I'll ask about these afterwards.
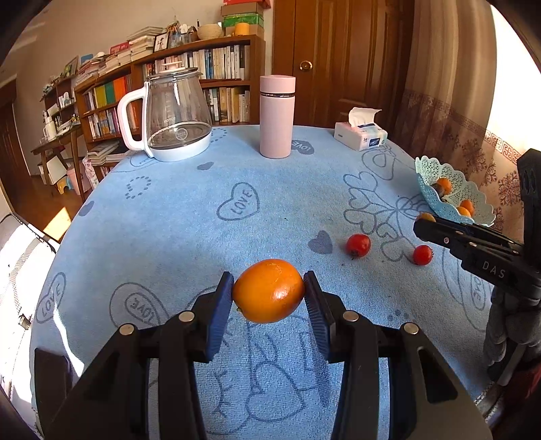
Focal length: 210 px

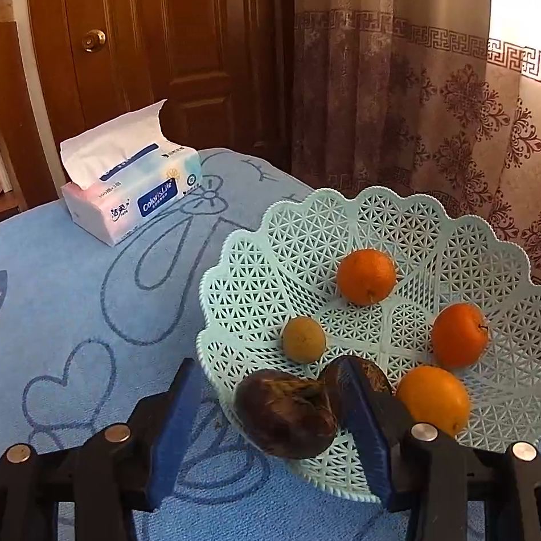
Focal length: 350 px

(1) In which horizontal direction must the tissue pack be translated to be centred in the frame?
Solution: Right
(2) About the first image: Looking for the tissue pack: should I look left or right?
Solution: Right
